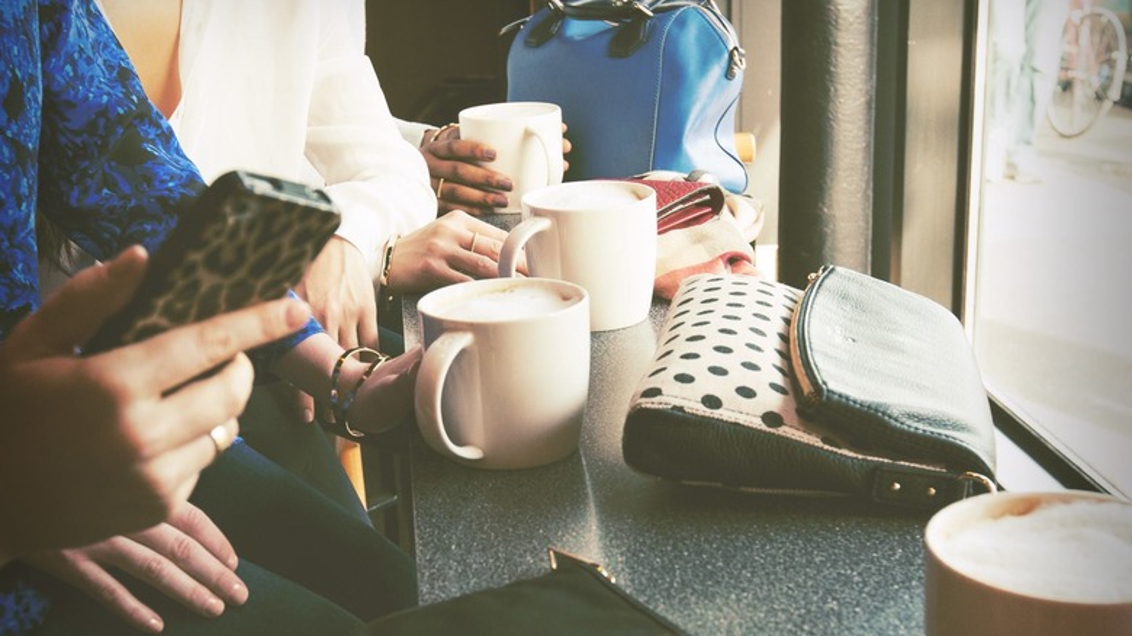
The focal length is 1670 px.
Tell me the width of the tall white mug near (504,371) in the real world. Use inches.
About 3.5 inches.
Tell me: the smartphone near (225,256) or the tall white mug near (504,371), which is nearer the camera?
The smartphone is in front.
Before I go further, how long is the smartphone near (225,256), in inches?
Roughly 4.8 inches at its longest.
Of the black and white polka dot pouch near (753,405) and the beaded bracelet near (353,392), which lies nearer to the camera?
The black and white polka dot pouch, it seems.
